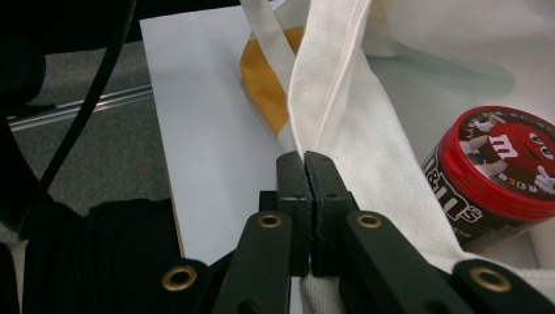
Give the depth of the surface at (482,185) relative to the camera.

0.137 meters

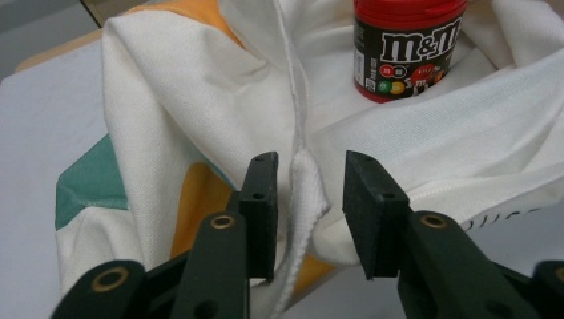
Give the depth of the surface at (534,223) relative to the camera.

0.141 meters

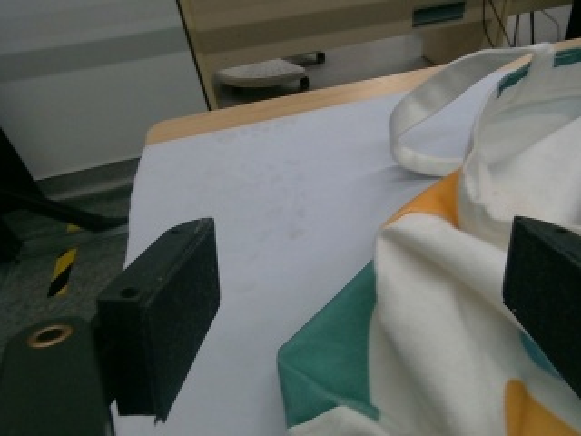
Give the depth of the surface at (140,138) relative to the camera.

1.436 meters

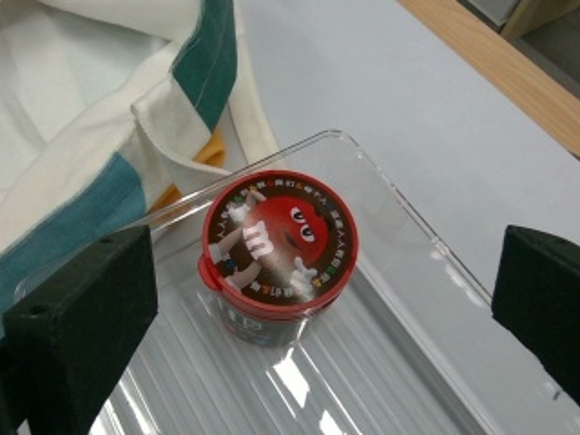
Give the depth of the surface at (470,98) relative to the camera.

0.328 meters

